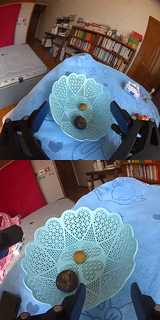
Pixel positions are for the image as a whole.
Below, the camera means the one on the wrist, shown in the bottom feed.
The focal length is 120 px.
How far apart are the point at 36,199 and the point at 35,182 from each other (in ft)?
1.640

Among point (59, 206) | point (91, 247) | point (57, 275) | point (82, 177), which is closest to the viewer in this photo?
point (57, 275)

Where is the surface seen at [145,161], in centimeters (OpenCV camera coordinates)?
(81.5, -117.7, 122.5)

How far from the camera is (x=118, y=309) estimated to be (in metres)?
0.144

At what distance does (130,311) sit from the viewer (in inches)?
5.27

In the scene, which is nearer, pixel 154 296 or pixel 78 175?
pixel 154 296

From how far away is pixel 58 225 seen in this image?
27.7 cm

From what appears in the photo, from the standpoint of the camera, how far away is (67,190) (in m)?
4.856

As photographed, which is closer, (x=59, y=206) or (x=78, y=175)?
(x=59, y=206)

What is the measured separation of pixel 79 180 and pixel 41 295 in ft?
17.594

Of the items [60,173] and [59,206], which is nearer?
[59,206]

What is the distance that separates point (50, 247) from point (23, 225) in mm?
1891

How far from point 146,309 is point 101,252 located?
17.8cm

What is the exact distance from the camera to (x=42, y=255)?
248 mm

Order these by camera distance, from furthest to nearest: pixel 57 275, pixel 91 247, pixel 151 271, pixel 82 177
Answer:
pixel 82 177 → pixel 91 247 → pixel 57 275 → pixel 151 271

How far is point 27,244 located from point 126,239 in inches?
7.80

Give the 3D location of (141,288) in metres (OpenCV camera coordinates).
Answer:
(0.094, 0.076, 0.155)

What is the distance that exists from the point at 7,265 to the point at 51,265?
1144mm

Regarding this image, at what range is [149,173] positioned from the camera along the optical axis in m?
1.257

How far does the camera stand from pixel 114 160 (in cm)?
203.8

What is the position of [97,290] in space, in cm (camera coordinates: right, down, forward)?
(2.6, 8.1, 17.6)

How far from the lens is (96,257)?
9.16 inches

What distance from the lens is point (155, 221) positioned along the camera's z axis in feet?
0.858
